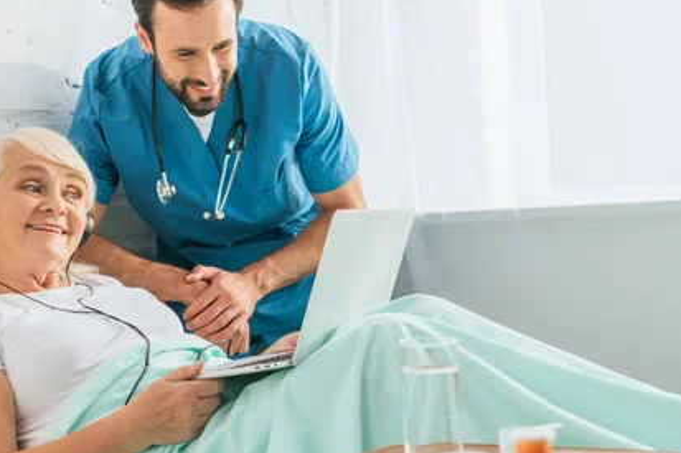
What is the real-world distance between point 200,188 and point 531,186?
75 cm

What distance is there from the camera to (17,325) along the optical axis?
5.46 ft

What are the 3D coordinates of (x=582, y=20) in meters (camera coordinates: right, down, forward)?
(0.54, -0.46, 2.50)

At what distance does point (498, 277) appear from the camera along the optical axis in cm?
255

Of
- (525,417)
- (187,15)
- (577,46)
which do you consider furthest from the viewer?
(577,46)

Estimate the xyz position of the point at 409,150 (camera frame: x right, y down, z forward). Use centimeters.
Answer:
(16, -18, 261)

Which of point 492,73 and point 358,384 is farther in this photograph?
point 492,73

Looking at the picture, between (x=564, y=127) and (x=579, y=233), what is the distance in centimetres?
27

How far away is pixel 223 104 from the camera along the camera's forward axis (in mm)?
2196

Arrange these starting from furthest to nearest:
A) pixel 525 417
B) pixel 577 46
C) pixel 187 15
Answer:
pixel 577 46
pixel 187 15
pixel 525 417

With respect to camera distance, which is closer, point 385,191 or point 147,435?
point 147,435

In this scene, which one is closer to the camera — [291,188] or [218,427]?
[218,427]

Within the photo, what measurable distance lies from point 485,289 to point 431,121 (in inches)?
16.1

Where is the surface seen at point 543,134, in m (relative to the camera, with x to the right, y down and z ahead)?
(0.45, -0.20, 2.48)

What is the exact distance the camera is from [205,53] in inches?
81.7

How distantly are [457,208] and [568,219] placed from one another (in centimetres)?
27

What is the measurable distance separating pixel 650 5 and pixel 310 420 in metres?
1.45

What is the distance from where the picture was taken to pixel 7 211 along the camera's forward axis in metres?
1.80

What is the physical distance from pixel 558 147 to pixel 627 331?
1.48 ft

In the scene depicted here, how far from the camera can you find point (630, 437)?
4.32ft

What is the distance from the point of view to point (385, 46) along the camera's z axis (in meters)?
2.65

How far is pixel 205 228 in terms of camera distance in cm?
229

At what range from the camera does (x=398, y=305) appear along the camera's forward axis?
1.70 metres
